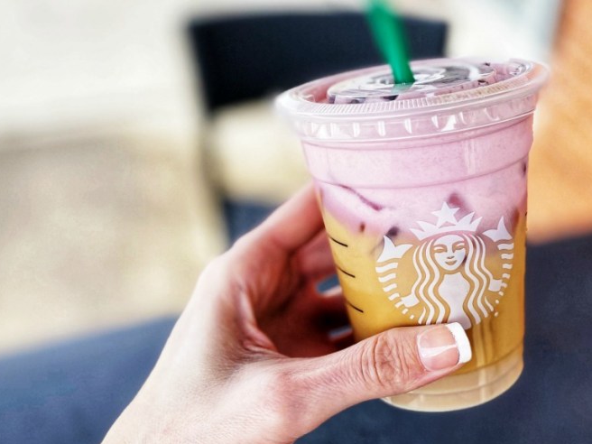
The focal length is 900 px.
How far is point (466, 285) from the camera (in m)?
0.360
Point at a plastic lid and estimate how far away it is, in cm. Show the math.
Location: (415, 102)
Edges: (284, 115), (542, 83)
Size in pixels = sqrt((542 - 284)**2 + (115 - 83)**2) = 260 px
Physical size ~ 9.9 cm
Depth = focal length * physical size / size in pixels = 900 * 9.9 / 260 = 34.3 cm
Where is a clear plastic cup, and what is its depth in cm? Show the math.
Location: (427, 207)
Edges: (385, 68), (472, 403)
Size in pixels = sqrt((472 - 385)**2 + (403 - 68)**2) = 346 px
Physical size ~ 13.6 cm
Depth = focal length * physical size / size in pixels = 900 * 13.6 / 346 = 35.4 cm
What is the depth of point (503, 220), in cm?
35.8
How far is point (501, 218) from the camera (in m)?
0.357
